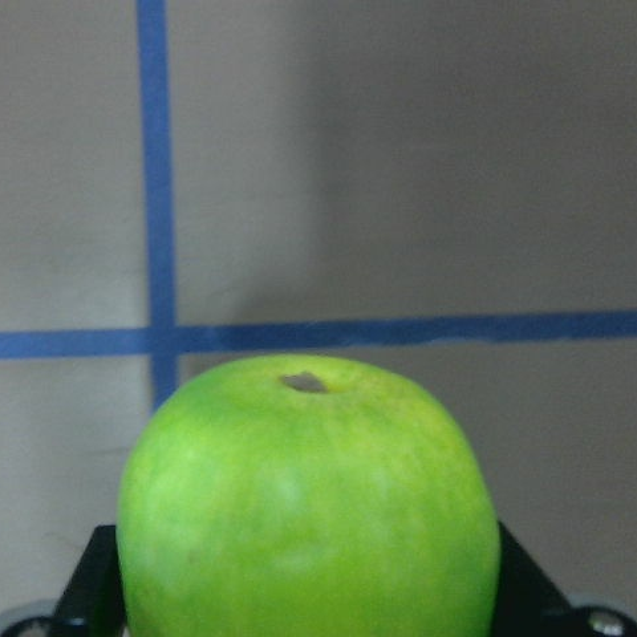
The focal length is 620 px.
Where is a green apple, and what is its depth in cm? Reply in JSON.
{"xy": [303, 496], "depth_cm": 12.5}
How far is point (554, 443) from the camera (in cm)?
22.9
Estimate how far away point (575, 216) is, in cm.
21.6
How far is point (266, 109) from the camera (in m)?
0.212
